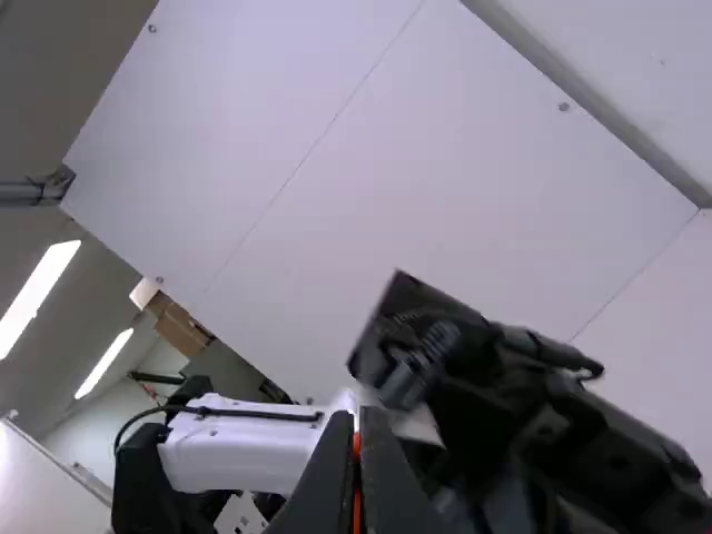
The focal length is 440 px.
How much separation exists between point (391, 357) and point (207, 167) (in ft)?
2.484

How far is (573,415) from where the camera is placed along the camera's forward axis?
162mm

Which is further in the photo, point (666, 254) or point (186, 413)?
point (666, 254)

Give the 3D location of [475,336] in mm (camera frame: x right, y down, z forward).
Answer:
(59, 32, 216)

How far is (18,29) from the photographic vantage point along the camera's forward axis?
5.255 ft

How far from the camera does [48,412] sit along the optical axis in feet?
13.305

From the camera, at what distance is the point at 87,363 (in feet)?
13.366

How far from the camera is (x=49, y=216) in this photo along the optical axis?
272.9 cm

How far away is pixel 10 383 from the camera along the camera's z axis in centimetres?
335.8

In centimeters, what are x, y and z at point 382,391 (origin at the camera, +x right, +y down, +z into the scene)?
(0.9, 4.4, 16.1)

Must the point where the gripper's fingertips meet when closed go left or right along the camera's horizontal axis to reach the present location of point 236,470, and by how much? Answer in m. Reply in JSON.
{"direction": "left", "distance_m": 0.087}

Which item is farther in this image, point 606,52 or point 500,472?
point 606,52

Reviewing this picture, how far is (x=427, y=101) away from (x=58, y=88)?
1.829 meters

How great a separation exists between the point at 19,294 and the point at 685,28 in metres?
3.607

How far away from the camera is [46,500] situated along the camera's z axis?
10.986ft

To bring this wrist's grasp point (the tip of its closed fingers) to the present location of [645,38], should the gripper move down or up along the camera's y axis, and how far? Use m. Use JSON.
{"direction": "up", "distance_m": 0.332}

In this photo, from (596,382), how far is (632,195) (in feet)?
1.112

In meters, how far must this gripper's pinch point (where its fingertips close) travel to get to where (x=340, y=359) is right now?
0.790

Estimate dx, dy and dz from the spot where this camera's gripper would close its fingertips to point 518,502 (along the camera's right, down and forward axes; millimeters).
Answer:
(54, 43, 51)

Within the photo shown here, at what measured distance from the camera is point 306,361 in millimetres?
881

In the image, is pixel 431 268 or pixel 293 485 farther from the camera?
pixel 431 268

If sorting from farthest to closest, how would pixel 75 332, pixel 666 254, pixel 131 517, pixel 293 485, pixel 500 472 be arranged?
pixel 75 332, pixel 666 254, pixel 131 517, pixel 293 485, pixel 500 472

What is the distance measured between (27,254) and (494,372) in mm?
3362

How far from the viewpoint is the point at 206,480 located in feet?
1.039

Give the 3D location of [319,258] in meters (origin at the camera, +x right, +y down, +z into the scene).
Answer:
(-0.072, -0.026, 0.837)

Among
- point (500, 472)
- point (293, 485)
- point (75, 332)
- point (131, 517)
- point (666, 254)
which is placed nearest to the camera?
point (500, 472)

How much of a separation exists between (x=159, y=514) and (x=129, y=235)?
0.677 m
